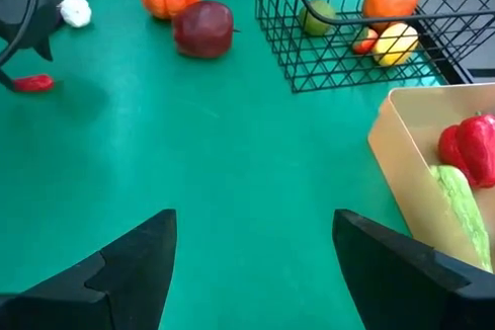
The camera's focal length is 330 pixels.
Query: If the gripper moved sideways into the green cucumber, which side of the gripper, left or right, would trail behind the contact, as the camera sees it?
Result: left
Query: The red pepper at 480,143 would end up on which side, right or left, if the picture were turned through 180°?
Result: left
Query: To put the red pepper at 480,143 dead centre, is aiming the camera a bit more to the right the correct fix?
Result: yes
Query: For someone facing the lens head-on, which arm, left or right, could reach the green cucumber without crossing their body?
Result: left
